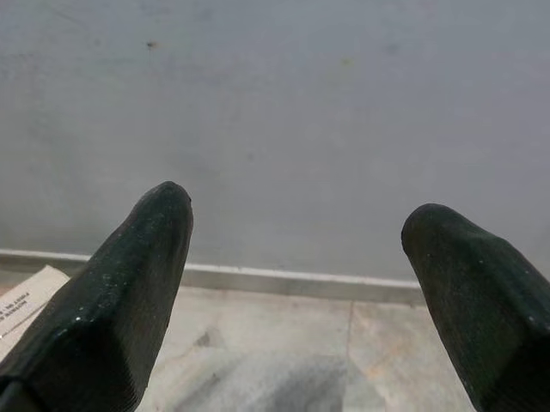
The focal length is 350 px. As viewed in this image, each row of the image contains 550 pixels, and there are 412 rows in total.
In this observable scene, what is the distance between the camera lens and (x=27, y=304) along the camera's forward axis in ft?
2.44

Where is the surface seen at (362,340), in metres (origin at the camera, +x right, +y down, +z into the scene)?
(0.230, 0.369, 0.935)

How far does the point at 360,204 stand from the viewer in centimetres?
81.7

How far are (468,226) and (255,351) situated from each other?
2.943 feet

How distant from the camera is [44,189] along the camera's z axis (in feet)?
2.70

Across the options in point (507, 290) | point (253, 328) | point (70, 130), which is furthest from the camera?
point (253, 328)

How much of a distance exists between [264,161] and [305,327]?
1.568 ft

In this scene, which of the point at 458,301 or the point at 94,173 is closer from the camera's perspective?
the point at 458,301

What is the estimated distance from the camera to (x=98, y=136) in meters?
0.76

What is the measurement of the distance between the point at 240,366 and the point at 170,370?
6.63 inches

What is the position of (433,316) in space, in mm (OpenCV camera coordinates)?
(39, 29, 87)

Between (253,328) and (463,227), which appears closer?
(463,227)

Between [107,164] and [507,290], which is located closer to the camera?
[507,290]

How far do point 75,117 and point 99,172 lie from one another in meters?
0.13

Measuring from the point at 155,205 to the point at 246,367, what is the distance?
34.58 inches

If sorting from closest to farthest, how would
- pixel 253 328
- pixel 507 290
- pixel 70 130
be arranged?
pixel 507 290 < pixel 70 130 < pixel 253 328

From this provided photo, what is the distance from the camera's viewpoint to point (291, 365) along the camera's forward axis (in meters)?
0.87

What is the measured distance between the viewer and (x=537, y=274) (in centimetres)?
6.5

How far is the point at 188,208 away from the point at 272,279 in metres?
0.91

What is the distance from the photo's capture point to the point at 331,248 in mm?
903

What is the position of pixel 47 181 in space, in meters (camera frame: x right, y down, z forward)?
(-0.536, -0.050, 0.813)

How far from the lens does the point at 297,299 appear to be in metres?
1.01

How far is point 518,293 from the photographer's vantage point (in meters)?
0.06
